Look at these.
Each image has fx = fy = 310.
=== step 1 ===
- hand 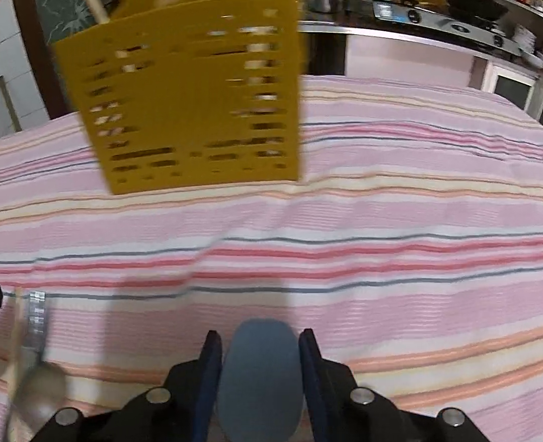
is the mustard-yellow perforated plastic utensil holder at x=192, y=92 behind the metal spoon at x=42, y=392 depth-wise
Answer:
Yep.
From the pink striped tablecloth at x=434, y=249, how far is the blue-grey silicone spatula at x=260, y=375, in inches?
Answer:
5.2
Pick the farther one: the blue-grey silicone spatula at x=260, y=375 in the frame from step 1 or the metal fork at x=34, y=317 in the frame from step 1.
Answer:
metal fork
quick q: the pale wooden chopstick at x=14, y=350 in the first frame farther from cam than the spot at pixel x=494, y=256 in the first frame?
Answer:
Nope.
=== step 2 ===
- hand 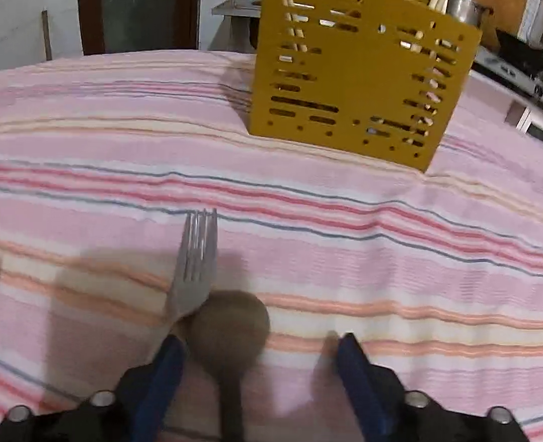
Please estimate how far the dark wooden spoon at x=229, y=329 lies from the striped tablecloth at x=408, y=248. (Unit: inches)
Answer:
4.5
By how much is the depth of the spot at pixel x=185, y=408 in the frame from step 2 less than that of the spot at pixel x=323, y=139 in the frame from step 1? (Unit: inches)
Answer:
6.2
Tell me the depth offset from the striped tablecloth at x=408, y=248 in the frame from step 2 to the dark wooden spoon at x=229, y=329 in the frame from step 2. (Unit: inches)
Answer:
-1.9
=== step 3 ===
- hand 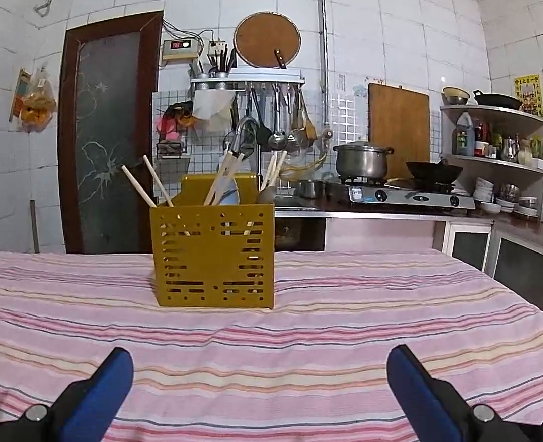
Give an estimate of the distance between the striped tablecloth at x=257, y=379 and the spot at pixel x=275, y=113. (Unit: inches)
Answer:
59.7
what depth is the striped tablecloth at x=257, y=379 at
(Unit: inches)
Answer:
9.5
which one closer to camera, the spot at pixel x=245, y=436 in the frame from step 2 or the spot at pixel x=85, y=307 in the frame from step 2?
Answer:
spot at pixel x=245, y=436 in the frame from step 2
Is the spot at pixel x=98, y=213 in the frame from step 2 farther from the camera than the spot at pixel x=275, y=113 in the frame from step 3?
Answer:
Nope.
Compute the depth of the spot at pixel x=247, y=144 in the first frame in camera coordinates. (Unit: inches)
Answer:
8.0
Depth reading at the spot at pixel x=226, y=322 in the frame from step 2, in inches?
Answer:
5.0
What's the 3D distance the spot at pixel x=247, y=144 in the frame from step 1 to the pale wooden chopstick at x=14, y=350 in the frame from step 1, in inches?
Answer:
7.9
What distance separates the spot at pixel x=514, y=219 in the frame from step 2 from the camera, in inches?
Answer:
8.6
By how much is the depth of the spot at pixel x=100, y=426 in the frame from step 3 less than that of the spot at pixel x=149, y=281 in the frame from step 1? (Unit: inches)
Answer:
3.7
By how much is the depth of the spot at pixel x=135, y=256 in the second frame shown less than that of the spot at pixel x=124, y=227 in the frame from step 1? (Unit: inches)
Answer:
1.9
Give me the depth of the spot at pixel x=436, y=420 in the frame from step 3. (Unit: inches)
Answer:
2.5
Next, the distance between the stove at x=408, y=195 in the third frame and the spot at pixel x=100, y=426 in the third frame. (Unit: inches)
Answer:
54.7
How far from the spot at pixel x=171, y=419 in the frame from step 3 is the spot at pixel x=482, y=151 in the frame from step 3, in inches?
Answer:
79.9
